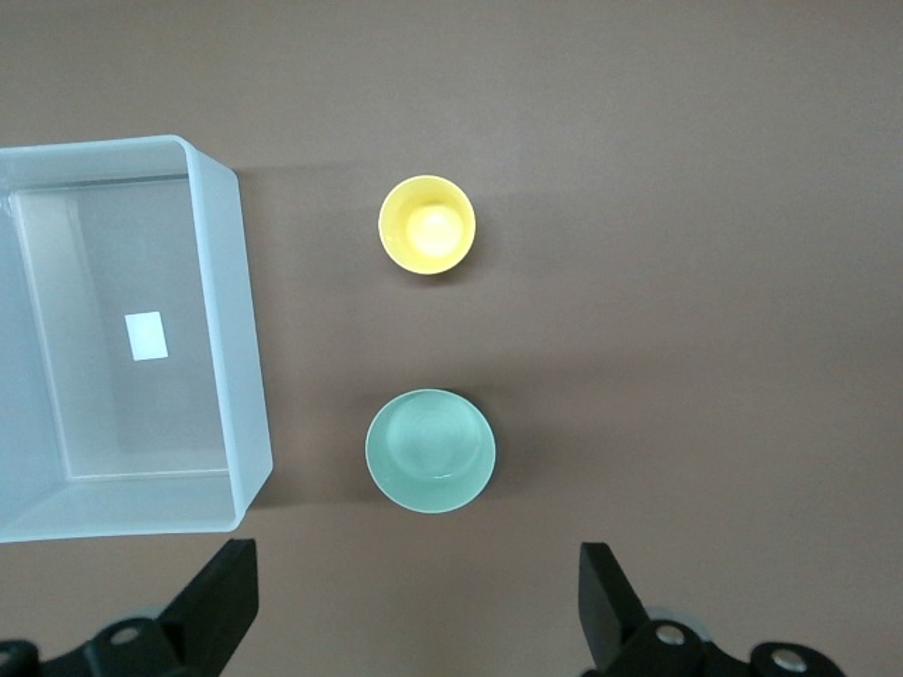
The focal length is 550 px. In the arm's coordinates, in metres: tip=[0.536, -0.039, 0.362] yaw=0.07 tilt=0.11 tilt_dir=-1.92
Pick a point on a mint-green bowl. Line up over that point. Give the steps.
Mint-green bowl: pixel (431, 443)
Where the gripper would land: (462, 336)
Gap right in the image ≈ -0.034 m
Gap up in the image ≈ -0.108 m
Image right, in the arm's axes = (cos(yaw), sin(yaw)) = (cos(0.07), sin(0.07)) = (0.998, 0.070)
Image up, in the arm's axes = (-sin(yaw), cos(yaw)) = (-0.070, 0.998)
Move = gap right · image right + gap up · image up = -0.034 · (0.998, 0.070) + (-0.108) · (-0.070, 0.998) = (-0.026, -0.110) m
Goal = tip + move = (0.536, -0.039) + (-0.026, -0.110) = (0.510, -0.149) m
Distance to move = √((-0.026)² + (-0.110)²) = 0.113 m
Lined up before the move (within 0.02 m)? 0.113 ≥ 0.02, so no
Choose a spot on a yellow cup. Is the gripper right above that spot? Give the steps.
Yellow cup: pixel (428, 222)
Where the gripper would land: (462, 336)
Gap right in the image ≈ -0.030 m
Gap up in the image ≈ 0.109 m
Image right, in the arm's axes = (cos(yaw), sin(yaw)) = (cos(0.07), sin(0.07)) = (0.998, 0.070)
Image up, in the arm's axes = (-sin(yaw), cos(yaw)) = (-0.070, 0.998)
Move = gap right · image right + gap up · image up = -0.030 · (0.998, 0.070) + 0.109 · (-0.070, 0.998) = (-0.038, 0.107) m
Goal = tip + move = (0.536, -0.039) + (-0.038, 0.107) = (0.498, 0.068) m
Distance to move = √((-0.038)² + 0.107²) = 0.114 m
Lined up (within 0.02 m)? 0.114 ≥ 0.02, so no
